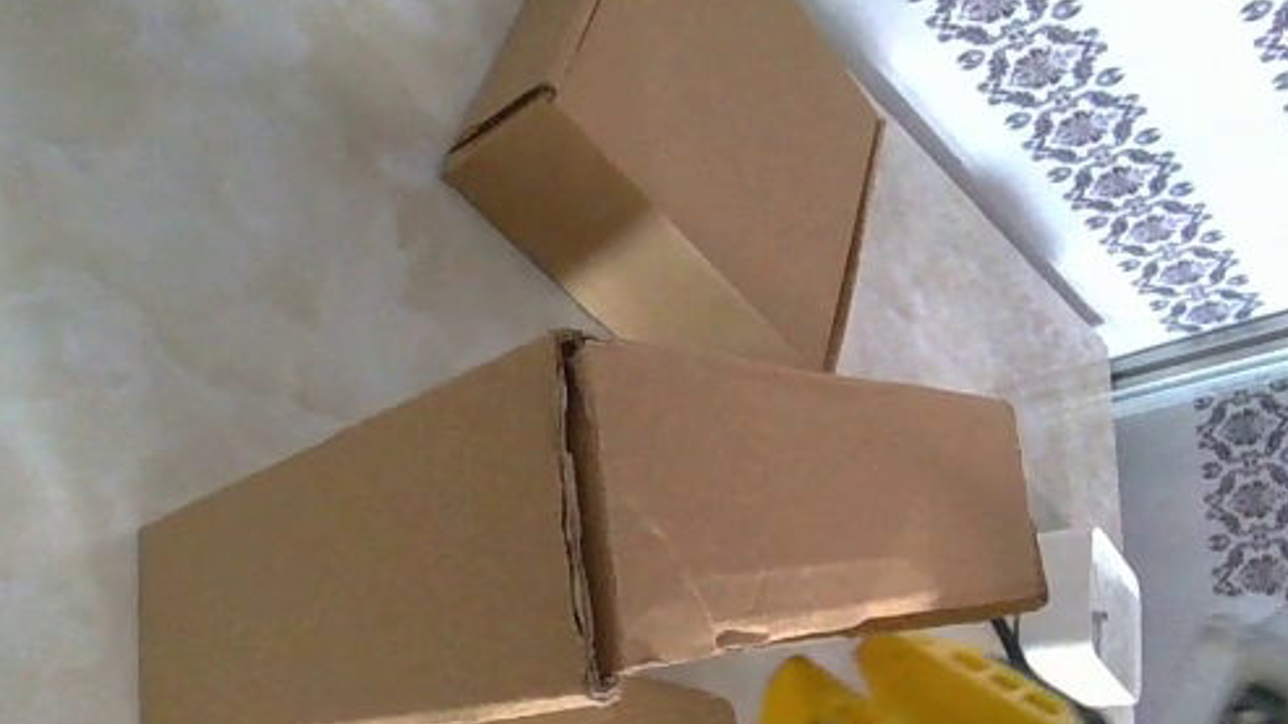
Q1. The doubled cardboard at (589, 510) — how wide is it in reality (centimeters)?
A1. 5.1

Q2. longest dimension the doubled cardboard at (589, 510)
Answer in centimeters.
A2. 20.3

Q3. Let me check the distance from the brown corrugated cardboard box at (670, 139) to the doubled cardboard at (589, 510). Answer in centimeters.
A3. 23.1

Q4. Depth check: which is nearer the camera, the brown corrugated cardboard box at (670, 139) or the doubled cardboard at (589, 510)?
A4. doubled cardboard

